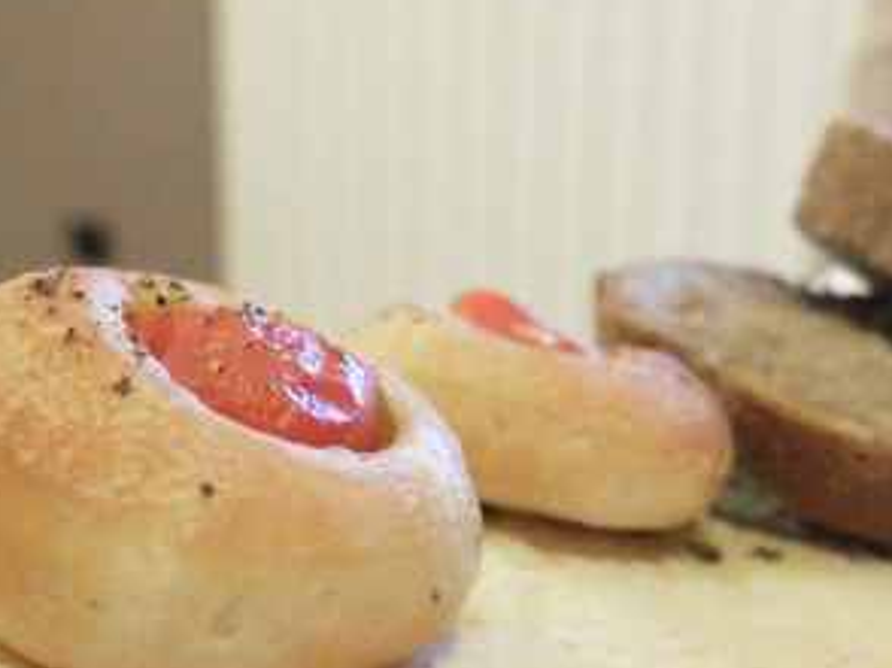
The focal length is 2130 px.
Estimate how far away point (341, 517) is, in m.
0.231
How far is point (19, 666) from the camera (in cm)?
23.5
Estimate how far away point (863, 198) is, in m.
0.339
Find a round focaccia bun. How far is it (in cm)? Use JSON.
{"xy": [162, 505], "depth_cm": 22.5}
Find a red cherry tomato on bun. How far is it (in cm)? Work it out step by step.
Location: (265, 374)
Endpoints: (125, 314), (374, 420)
Apparent size = √((374 − 125)² + (420 − 314)²) = 271 px
Actual size ≈ 3.1 cm
Depth = focal length × actual size ÷ apparent size = 2130 × 3.1 ÷ 271 = 24.4 cm
